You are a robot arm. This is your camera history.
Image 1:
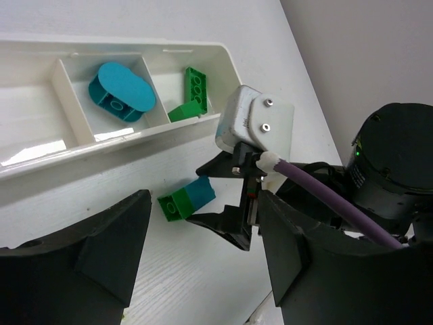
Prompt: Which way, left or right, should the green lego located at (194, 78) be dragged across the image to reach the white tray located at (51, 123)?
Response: left

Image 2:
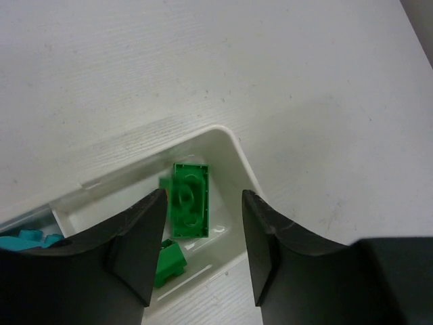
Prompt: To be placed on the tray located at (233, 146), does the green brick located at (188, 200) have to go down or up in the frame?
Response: up

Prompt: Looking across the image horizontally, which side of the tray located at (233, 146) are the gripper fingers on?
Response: left

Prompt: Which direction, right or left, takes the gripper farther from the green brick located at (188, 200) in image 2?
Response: right

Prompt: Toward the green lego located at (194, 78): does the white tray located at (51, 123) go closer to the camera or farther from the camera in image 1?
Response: farther

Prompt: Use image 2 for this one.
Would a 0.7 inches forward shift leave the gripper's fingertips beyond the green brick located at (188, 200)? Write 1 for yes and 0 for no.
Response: 0

